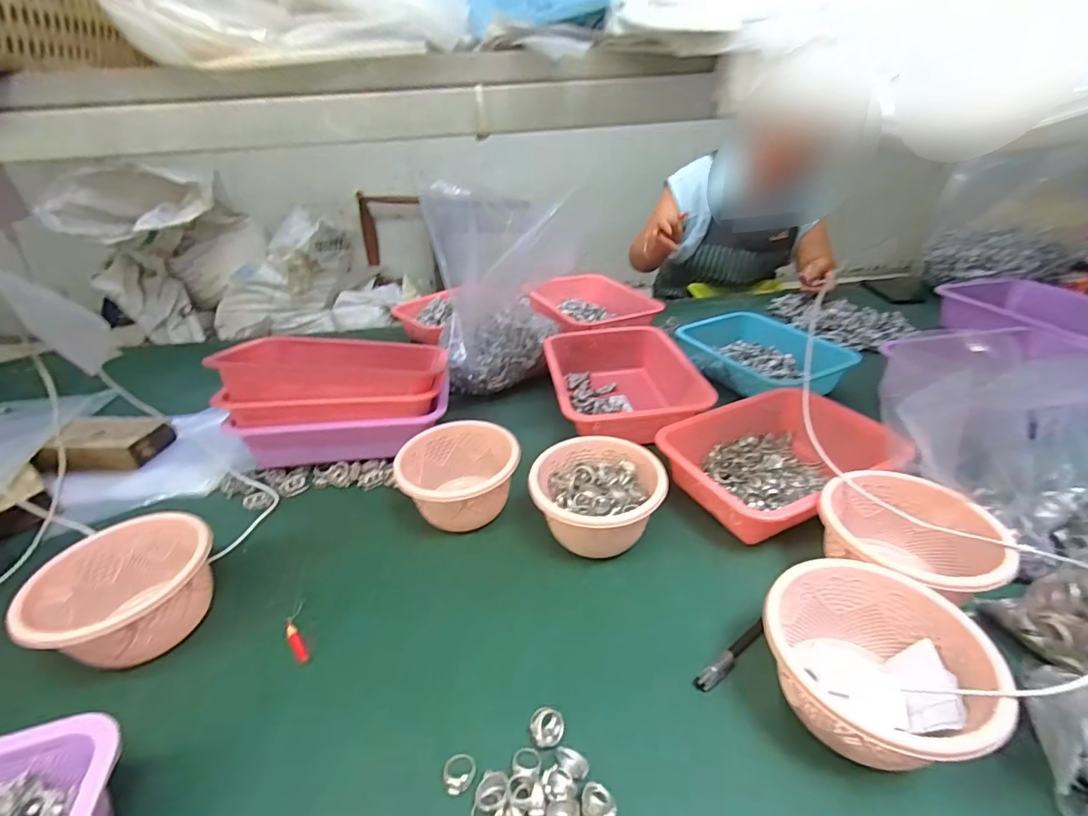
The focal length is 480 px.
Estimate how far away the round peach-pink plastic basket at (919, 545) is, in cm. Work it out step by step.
Opposite edges: (819, 497), (1019, 572)
Real size ≈ 21.1 cm
Size in the image = √((1019 - 819)² + (572 - 497)²) = 214 px
Depth = focal length · real size / size in the image = 480 · 21.1 / 214 = 47.3 cm
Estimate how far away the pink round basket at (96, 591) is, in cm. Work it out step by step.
Opposite edges: (6, 629), (212, 546)
Real size ≈ 22.3 cm
Size in the image = √((212 - 6)² + (629 - 546)²) = 222 px
Depth = focal length · real size / size in the image = 480 · 22.3 / 222 = 48.2 cm
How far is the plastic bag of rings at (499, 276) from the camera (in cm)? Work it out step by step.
Opposite edges: (487, 192), (487, 394)
Real size ≈ 36.5 cm
Size in the image = 394 - 192 = 202 px
Depth = focal length · real size / size in the image = 480 · 36.5 / 202 = 86.7 cm
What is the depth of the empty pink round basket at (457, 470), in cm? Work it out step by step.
Opposite edges: (393, 462), (519, 462)
Real size ≈ 16.4 cm
Size in the image = 519 - 393 = 126 px
Depth = focal length · real size / size in the image = 480 · 16.4 / 126 = 62.5 cm
